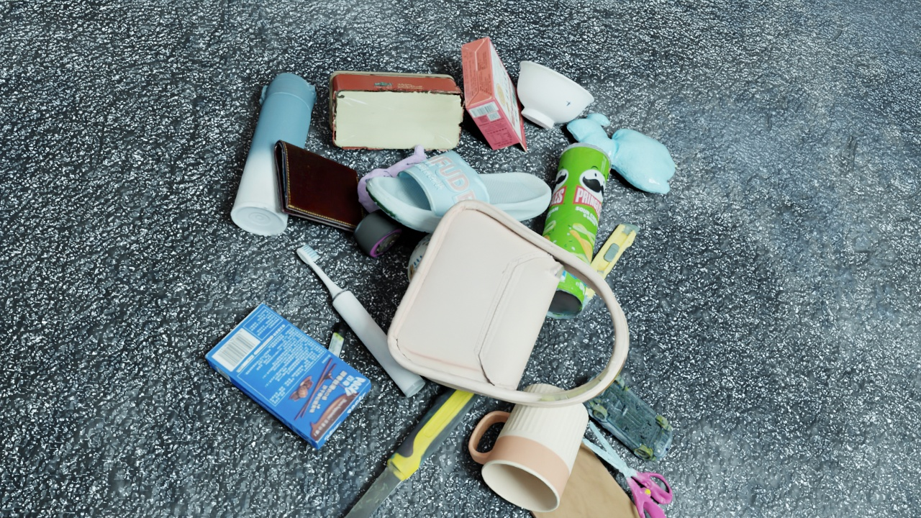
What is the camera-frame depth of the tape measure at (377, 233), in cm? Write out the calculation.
Edge pixels: (390, 218), (361, 249)
Real size parallel to the image plane ≈ 5.1 cm
Size in the image = sqrt((390 - 361)^2 + (249 - 218)^2) = 42 px
Focal length ≈ 660 px
Distance = focal length * real size / size in the image = 660 * 5.1 / 42 = 80.1 cm
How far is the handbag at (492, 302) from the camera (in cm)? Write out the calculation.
Edge pixels: (416, 269), (622, 368)
Real size parallel to the image plane ≈ 23.8 cm
Size in the image = sqrt((622 - 416)^2 + (368 - 269)^2) = 229 px
Distance = focal length * real size / size in the image = 660 * 23.8 / 229 = 68.6 cm
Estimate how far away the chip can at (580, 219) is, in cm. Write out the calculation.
Edge pixels: (586, 143), (555, 318)
Real size parallel to the image plane ≈ 23.0 cm
Size in the image = sqrt((586 - 555)^2 + (318 - 143)^2) = 178 px
Distance = focal length * real size / size in the image = 660 * 23.0 / 178 = 85.3 cm
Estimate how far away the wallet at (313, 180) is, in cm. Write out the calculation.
Edge pixels: (277, 141), (354, 230)
Real size parallel to the image plane ≈ 14.2 cm
Size in the image = sqrt((354 - 277)^2 + (230 - 141)^2) = 118 px
Distance = focal length * real size / size in the image = 660 * 14.2 / 118 = 79.4 cm
